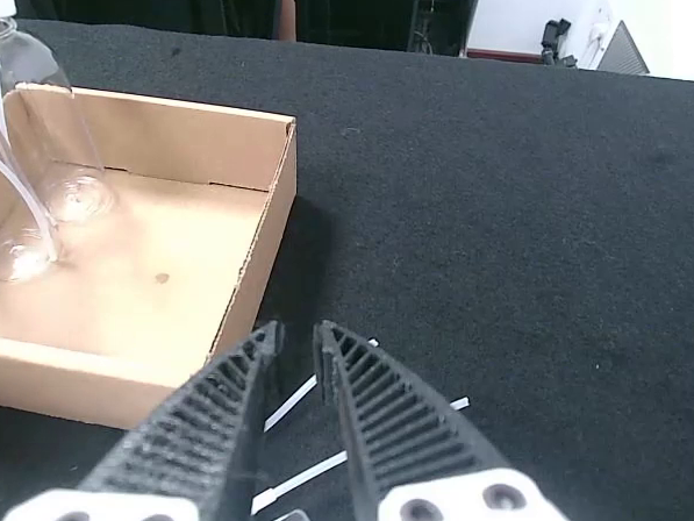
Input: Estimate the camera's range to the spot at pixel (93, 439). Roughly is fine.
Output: I'd estimate 0.24 meters.
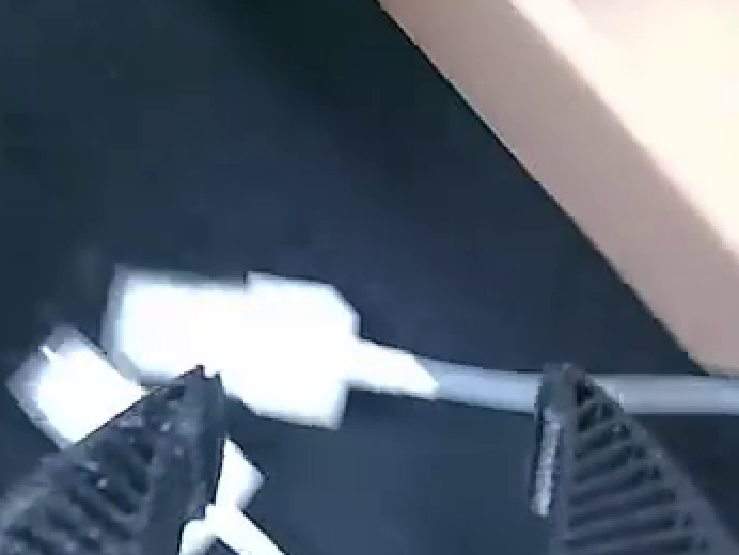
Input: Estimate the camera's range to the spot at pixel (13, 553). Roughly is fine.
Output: I'd estimate 0.09 meters.
